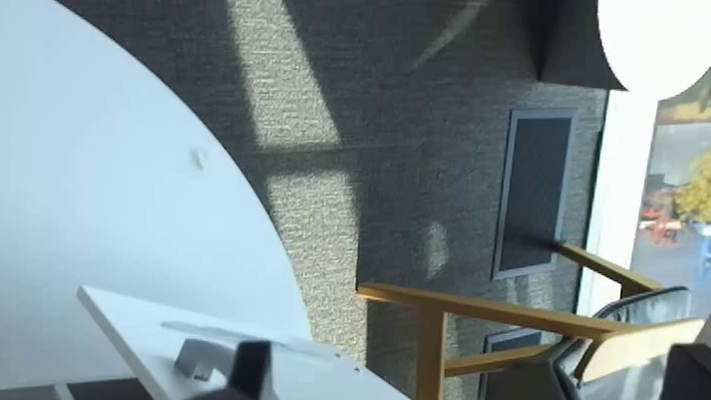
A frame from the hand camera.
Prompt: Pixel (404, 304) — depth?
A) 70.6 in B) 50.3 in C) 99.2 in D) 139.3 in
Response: A

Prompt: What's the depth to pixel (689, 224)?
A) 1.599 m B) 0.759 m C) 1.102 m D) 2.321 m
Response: D

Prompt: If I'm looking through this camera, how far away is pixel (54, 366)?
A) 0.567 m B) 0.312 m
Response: A

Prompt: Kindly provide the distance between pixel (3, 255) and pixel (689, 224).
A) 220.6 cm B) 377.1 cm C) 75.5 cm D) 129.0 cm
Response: A

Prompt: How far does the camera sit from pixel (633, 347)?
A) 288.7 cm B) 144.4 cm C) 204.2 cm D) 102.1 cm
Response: B

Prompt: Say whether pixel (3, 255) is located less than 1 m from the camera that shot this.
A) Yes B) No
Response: A

